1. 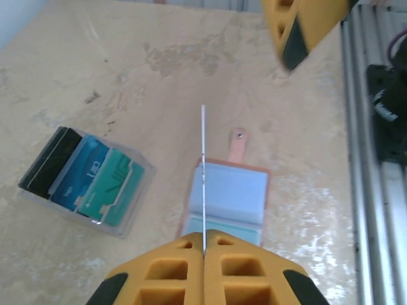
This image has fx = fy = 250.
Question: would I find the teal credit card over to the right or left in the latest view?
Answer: left

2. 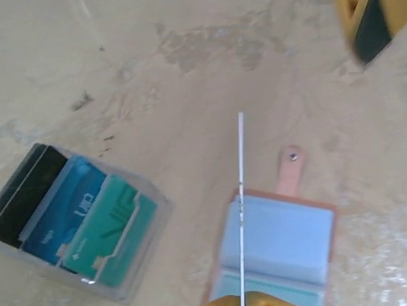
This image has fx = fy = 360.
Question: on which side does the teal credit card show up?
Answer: left

